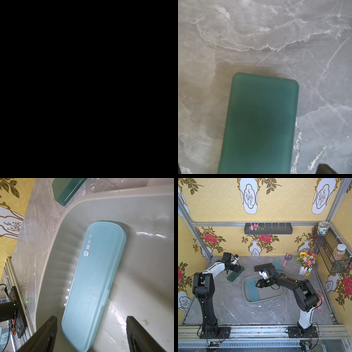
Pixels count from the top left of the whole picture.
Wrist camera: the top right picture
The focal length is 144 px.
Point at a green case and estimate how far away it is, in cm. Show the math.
Pixel: (259, 144)
Edge pixels: (222, 147), (291, 155)
Size in pixels = sqrt((291 - 222)**2 + (155 - 147)**2) = 69 px
Physical size ~ 6.8 cm
Depth = focal length * physical size / size in pixels = 144 * 6.8 / 69 = 14.2 cm
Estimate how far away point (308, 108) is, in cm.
16.3
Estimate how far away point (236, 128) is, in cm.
14.4
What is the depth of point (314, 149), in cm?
15.7
